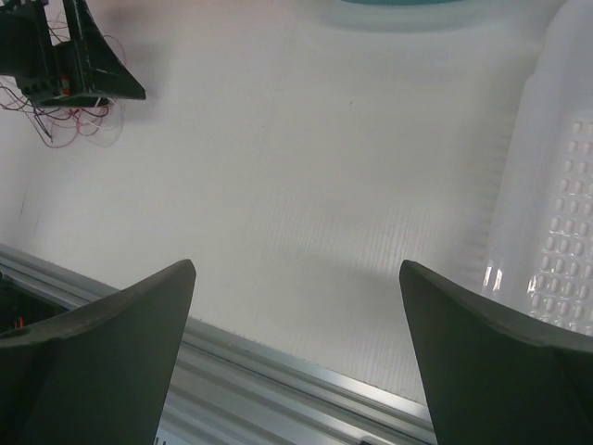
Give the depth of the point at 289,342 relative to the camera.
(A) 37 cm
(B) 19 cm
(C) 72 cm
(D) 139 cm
A
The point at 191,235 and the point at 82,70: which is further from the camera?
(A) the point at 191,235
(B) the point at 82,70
A
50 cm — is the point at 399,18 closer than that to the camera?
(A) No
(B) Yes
B
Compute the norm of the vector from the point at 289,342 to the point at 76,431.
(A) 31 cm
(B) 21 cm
A
